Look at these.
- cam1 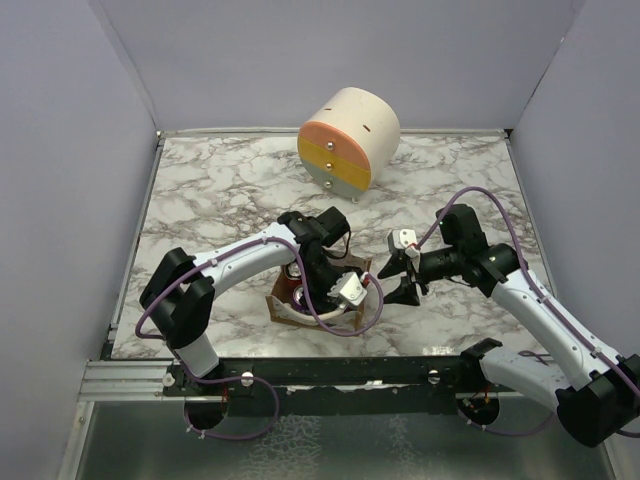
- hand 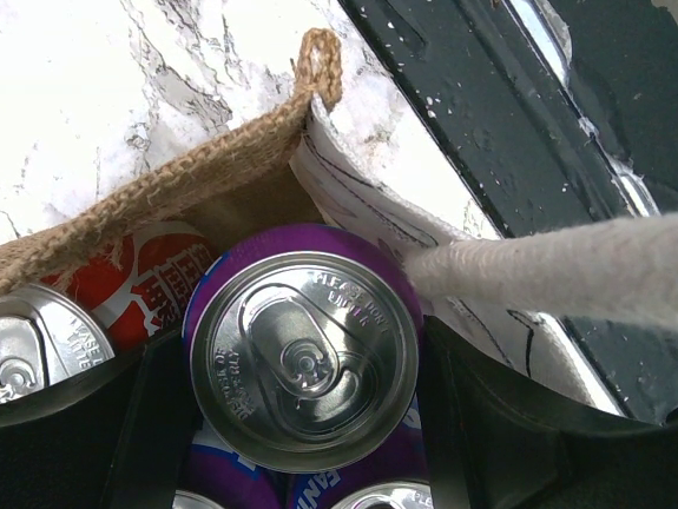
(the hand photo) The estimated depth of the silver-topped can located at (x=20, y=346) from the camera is 0.112 metres.
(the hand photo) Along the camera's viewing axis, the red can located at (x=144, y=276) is 0.128 metres out.
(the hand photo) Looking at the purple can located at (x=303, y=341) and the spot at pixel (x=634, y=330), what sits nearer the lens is the purple can located at (x=303, y=341).
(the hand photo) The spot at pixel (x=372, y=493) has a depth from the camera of 0.128 metres.
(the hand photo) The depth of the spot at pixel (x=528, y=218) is 0.241 metres.
